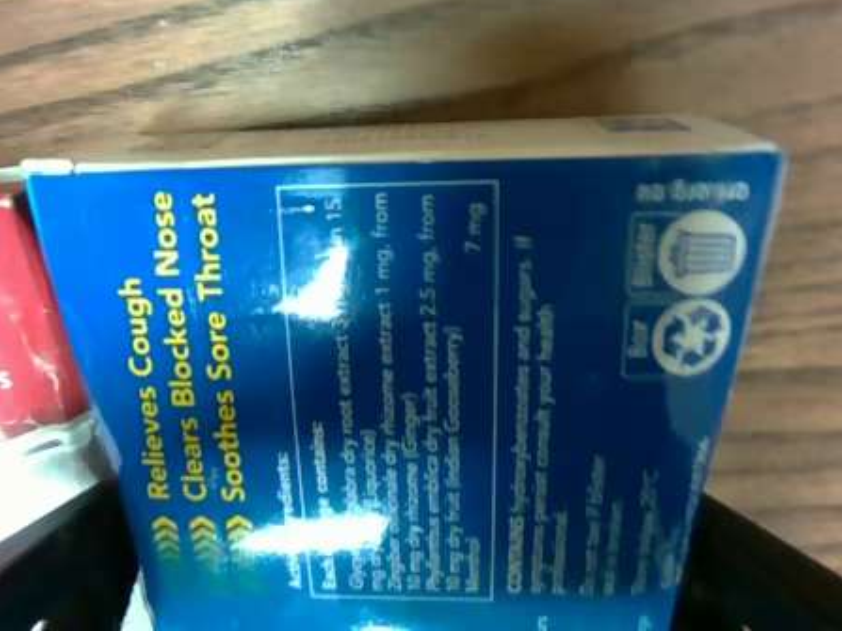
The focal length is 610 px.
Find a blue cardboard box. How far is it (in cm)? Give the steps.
Location: (409, 317)
Opposite edges: (83, 373), (733, 373)
Size in the image = 733 - 83 = 650 px
Actual size ≈ 7.0 cm
Depth = focal length * actual size / size in the image = 610 * 7.0 / 650 = 6.6 cm
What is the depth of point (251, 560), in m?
0.076
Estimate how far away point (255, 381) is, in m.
0.067
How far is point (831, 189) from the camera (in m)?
0.088
